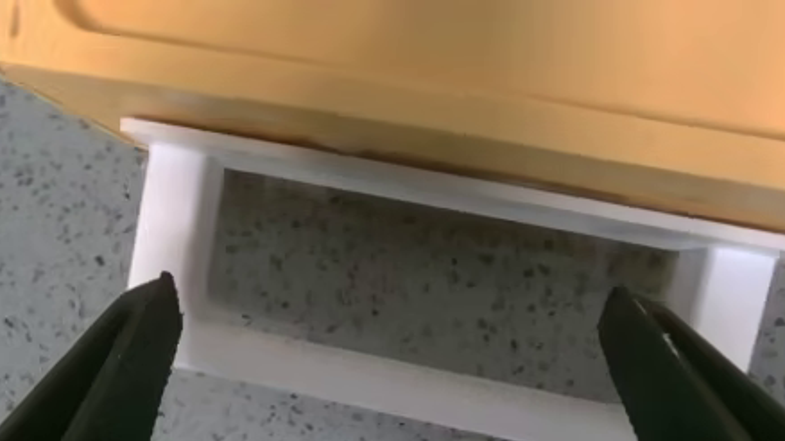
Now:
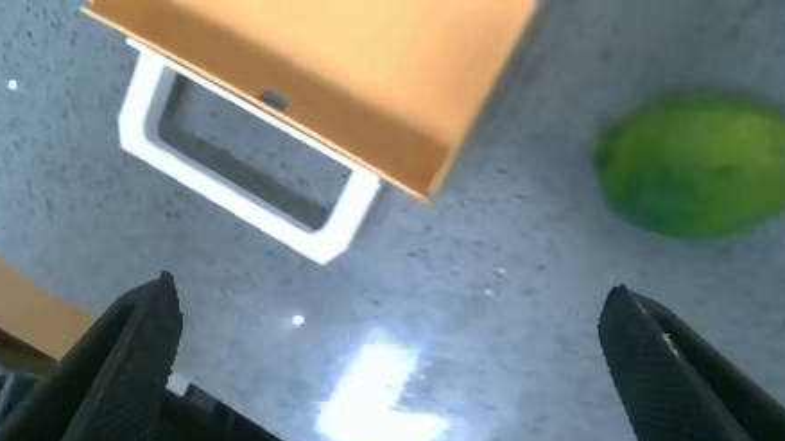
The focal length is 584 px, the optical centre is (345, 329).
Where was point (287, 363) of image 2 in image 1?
out of view
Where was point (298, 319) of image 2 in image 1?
out of view
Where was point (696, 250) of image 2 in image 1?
out of view
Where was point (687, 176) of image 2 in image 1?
out of view
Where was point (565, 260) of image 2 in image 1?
out of view
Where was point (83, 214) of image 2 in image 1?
out of view
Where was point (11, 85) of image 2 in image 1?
out of view
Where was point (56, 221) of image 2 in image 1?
out of view
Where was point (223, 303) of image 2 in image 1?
out of view
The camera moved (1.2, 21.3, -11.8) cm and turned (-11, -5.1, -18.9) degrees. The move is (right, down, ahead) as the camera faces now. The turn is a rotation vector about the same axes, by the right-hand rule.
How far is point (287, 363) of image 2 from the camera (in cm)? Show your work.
Same point in image 1: out of view, so can't triangulate
Depth by eye: about 35.8 cm
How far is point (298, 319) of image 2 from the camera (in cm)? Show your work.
Same point in image 1: out of view, so can't triangulate
Depth by eye: about 35.1 cm
